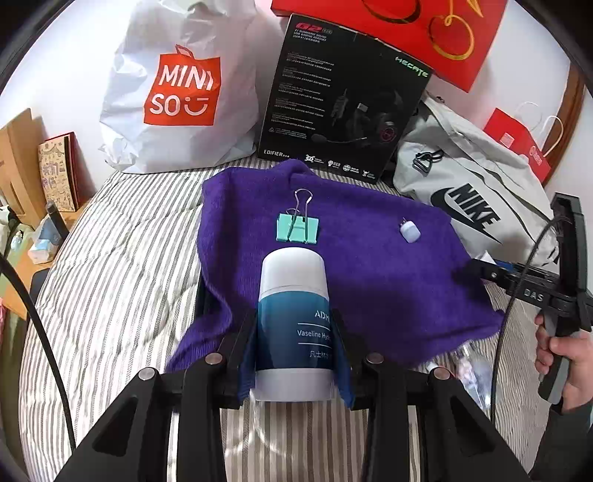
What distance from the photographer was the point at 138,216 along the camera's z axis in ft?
0.705

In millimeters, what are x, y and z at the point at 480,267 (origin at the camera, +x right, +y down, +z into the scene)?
(205, 11, 187)

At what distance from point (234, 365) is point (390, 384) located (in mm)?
52

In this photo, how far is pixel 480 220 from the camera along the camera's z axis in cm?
26.8

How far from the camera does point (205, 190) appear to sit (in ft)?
0.748

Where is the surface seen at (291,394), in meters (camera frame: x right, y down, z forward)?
(-0.001, 0.054, 0.078)

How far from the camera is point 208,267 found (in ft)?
0.521

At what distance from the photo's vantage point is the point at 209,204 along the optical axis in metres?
0.205

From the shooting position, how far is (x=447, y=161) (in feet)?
0.948

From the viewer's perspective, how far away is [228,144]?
271 millimetres

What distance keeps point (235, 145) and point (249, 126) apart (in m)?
0.033

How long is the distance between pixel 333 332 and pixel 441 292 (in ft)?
0.743

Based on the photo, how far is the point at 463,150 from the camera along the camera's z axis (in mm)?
258

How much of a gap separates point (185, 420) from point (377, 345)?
0.177 m

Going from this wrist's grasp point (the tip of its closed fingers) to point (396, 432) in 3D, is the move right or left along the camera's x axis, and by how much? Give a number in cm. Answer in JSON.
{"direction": "right", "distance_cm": 2.7}

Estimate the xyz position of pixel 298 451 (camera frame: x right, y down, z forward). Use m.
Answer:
(0.004, 0.141, 0.121)

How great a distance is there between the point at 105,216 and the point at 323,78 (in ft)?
1.065

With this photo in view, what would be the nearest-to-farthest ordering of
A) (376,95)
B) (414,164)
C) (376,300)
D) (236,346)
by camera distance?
(236,346), (376,300), (376,95), (414,164)

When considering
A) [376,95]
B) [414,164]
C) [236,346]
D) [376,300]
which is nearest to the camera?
[236,346]

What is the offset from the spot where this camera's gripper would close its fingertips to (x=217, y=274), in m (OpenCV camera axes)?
(-0.057, -0.022, 0.033)

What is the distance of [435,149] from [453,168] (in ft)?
0.143

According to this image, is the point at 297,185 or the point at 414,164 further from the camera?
the point at 414,164

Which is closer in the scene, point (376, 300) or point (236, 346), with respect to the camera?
point (236, 346)

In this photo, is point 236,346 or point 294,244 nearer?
point 236,346

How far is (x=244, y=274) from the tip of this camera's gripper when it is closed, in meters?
0.083

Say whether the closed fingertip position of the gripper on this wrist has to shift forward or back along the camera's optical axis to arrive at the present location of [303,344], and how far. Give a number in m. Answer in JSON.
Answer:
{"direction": "back", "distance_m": 0.043}

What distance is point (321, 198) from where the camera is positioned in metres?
0.274
